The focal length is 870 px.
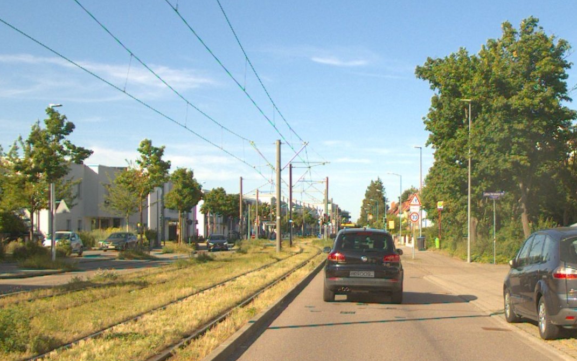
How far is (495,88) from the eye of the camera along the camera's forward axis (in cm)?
4545

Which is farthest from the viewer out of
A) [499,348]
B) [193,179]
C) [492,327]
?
[193,179]

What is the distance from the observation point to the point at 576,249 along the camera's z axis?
41.9 ft

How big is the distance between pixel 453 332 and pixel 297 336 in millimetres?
2620

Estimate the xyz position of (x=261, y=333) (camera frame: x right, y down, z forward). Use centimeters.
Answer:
(-43, 226, 1351)

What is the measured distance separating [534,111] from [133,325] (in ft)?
117

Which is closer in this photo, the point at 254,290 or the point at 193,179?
the point at 254,290

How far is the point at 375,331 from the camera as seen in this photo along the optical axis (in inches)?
550

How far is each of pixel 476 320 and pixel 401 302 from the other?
3729 mm

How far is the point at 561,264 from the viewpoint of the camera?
12.2m

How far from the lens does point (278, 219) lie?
2258 inches

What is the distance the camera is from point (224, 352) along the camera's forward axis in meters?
10.5

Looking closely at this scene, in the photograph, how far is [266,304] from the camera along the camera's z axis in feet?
59.9

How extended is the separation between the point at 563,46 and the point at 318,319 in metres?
36.4

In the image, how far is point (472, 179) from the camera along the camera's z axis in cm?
5032

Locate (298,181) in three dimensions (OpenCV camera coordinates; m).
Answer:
(0.95, 0.05, 77.97)

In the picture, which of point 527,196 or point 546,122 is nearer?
point 546,122

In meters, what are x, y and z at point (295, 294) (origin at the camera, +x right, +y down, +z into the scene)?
(0.17, 2.72, 21.81)

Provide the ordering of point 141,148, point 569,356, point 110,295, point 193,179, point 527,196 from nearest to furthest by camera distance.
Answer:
point 569,356 → point 110,295 → point 527,196 → point 141,148 → point 193,179

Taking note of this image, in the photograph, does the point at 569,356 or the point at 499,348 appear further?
the point at 499,348

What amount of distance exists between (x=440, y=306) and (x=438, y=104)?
32.8 meters

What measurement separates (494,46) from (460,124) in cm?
480

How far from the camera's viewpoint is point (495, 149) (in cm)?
4558
